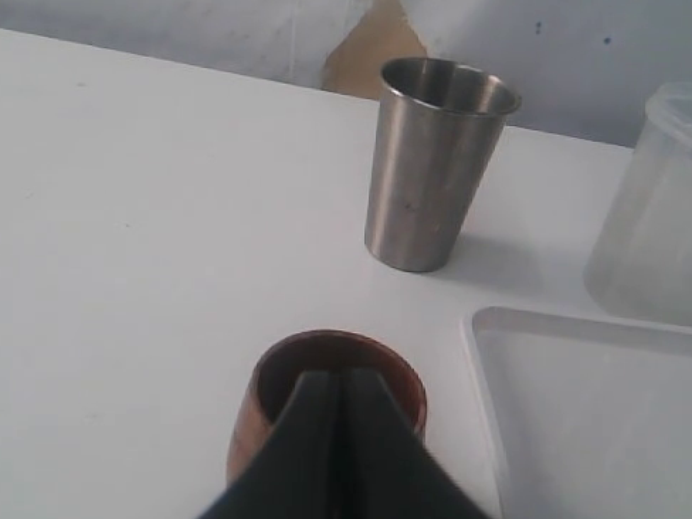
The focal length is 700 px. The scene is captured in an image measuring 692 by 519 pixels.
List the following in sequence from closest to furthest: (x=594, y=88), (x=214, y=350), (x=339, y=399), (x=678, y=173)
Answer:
(x=339, y=399), (x=214, y=350), (x=678, y=173), (x=594, y=88)

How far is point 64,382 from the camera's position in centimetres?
34.5

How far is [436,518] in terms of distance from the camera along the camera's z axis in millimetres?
75

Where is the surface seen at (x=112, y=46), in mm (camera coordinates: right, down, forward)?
(-265, -242, 779)

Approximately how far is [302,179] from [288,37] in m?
0.27

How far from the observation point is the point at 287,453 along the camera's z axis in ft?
0.29

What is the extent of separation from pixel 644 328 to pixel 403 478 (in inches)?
15.81

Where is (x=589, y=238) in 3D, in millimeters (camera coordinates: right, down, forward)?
(193, -17, 563)

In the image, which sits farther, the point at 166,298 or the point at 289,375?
the point at 166,298

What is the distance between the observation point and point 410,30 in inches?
29.56

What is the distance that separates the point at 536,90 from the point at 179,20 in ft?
1.32

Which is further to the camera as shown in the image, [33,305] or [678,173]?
[678,173]

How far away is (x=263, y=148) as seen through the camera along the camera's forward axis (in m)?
0.60

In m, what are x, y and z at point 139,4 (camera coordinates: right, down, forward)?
(-0.227, -0.280, 0.753)

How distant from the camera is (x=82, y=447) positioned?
0.32m

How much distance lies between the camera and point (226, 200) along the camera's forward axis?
516 mm

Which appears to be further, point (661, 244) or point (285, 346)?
point (661, 244)

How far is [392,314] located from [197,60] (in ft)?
1.56

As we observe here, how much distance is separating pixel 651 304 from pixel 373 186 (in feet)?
0.64

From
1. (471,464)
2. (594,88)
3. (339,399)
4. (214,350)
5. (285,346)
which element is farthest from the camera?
(594,88)

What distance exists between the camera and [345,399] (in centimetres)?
10.3

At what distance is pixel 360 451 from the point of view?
0.09 meters

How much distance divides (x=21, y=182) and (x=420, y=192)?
0.28 m
